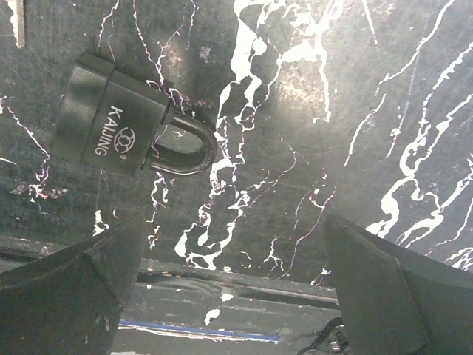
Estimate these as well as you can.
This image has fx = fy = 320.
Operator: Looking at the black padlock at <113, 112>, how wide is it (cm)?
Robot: around 5.2cm
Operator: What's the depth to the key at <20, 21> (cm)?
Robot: around 15.8cm
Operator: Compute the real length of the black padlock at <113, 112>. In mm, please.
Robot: around 87mm
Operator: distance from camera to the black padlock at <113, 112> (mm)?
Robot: around 163mm
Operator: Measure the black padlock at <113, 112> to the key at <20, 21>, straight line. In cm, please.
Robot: around 6.4cm
